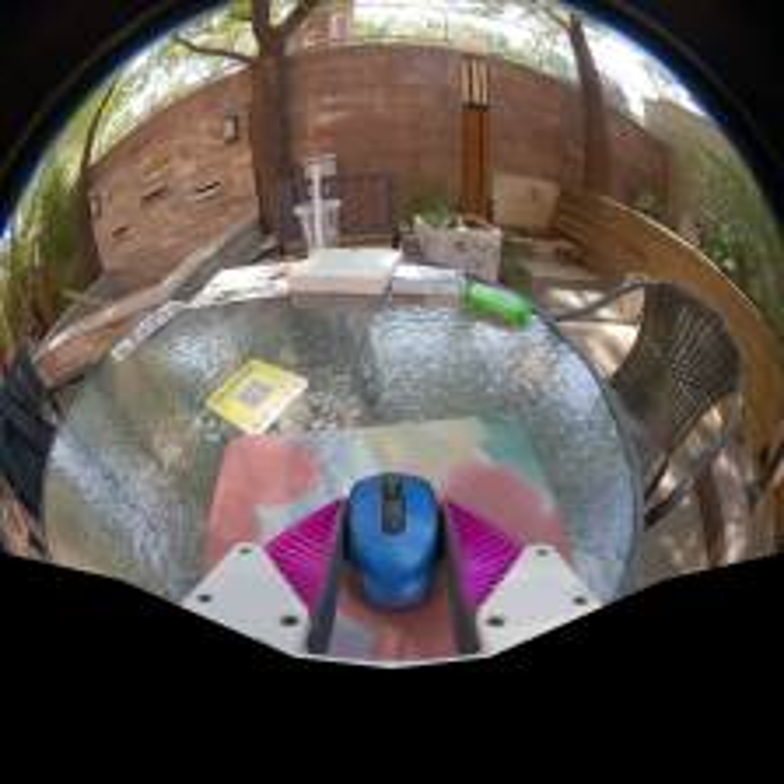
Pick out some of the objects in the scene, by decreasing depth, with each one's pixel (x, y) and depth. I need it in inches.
white planter box: [474, 250], 59.9 in
brown wooden bench: [369, 201], 38.6 in
clear plastic cup: [330, 208], 18.2 in
white box: [316, 271], 16.8 in
white box: [369, 271], 16.6 in
green plastic bottle: [502, 302], 14.5 in
yellow QR code card: [257, 393], 11.2 in
colorful mouse pad: [484, 463], 8.8 in

